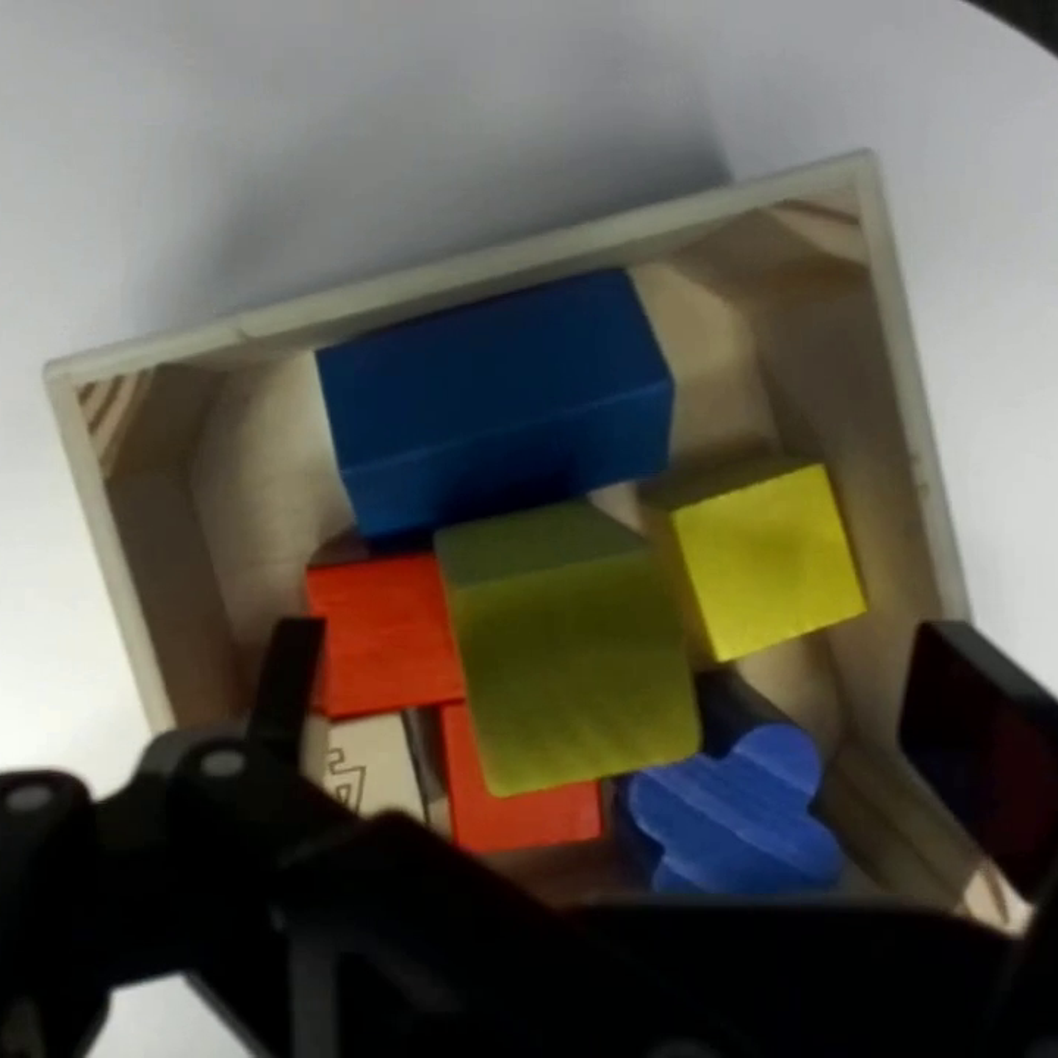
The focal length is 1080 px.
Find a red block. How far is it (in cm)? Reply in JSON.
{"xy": [391, 659], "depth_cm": 20.3}
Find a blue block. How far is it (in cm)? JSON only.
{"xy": [495, 401], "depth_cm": 19.0}
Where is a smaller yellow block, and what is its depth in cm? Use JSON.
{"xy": [750, 541], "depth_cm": 20.1}
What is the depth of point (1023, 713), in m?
0.129
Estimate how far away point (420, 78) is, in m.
0.221
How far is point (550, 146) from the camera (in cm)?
22.3
